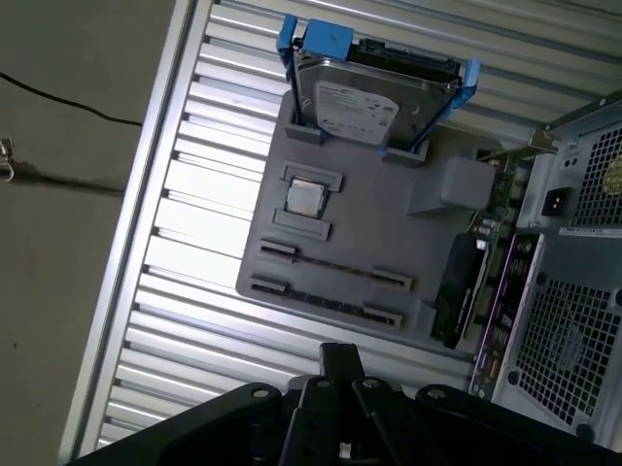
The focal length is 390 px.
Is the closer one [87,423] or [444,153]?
[444,153]

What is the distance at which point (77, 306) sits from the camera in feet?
3.774

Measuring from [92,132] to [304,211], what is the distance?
1056 millimetres

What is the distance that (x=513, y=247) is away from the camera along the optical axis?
35.6 cm

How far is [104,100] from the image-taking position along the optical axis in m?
1.146

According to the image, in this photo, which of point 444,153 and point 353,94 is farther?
point 444,153

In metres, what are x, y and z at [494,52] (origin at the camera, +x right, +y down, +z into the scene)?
(0.178, -0.179, 0.370)

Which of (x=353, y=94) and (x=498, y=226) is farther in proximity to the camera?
(x=498, y=226)

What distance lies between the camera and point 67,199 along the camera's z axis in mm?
1148

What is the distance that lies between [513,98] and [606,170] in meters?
0.124

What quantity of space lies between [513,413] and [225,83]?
36.9cm

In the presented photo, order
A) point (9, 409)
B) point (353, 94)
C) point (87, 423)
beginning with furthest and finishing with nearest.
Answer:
point (9, 409) → point (87, 423) → point (353, 94)

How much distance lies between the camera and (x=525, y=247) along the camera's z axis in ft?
1.112

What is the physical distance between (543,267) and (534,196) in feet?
0.290

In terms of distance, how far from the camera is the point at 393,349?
376 mm

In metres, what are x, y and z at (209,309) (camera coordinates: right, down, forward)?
(-0.101, 0.072, 0.381)

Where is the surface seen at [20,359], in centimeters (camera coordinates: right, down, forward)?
(-90.5, 38.2, 118.2)

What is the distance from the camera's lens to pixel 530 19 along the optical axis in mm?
368

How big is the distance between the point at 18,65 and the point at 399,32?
1.323 m

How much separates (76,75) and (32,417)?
1073 mm

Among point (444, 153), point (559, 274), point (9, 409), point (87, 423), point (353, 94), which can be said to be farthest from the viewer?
point (9, 409)

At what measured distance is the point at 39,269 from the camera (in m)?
1.161

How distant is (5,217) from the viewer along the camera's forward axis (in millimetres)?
1170
